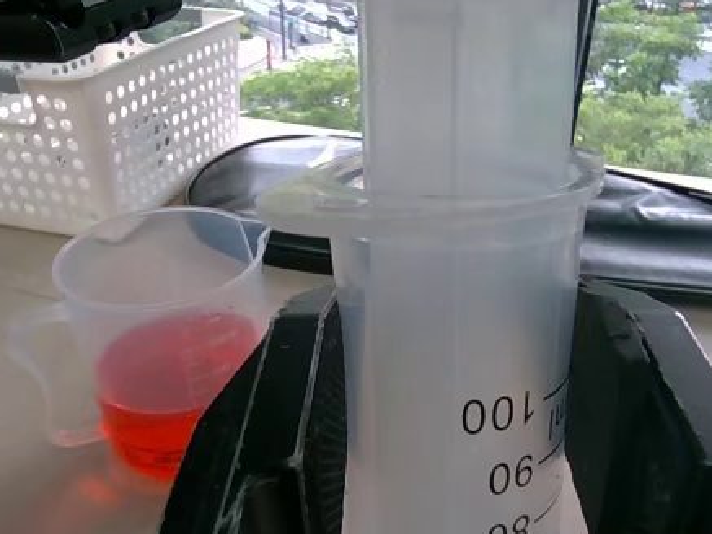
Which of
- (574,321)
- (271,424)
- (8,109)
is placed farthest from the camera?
(8,109)

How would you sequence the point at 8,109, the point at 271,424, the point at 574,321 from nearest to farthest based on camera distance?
the point at 271,424 → the point at 574,321 → the point at 8,109

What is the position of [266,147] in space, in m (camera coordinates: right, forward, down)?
(-0.082, 0.605, -0.110)

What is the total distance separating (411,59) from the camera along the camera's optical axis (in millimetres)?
79

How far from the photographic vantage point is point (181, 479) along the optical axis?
0.063 meters

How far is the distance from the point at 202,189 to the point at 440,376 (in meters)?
0.469

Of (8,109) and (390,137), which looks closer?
(390,137)

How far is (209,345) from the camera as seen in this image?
283mm

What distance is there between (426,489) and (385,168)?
4.5 cm

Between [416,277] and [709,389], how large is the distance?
3.6cm

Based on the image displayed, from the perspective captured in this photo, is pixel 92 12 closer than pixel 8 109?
Yes

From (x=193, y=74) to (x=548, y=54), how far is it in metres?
0.507

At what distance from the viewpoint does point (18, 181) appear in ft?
1.558

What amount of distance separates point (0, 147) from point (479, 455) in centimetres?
47.3

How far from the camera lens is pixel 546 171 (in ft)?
0.272

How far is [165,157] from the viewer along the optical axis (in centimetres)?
52.3

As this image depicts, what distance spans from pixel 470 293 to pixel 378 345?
0.049 ft

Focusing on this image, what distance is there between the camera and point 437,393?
8.5 centimetres

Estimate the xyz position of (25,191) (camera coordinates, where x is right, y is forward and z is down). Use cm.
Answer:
(-24.2, 48.0, -5.5)

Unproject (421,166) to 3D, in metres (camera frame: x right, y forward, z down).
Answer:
(0.008, 0.082, -0.013)

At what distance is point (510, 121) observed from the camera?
0.261ft

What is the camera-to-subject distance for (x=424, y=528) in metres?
0.093
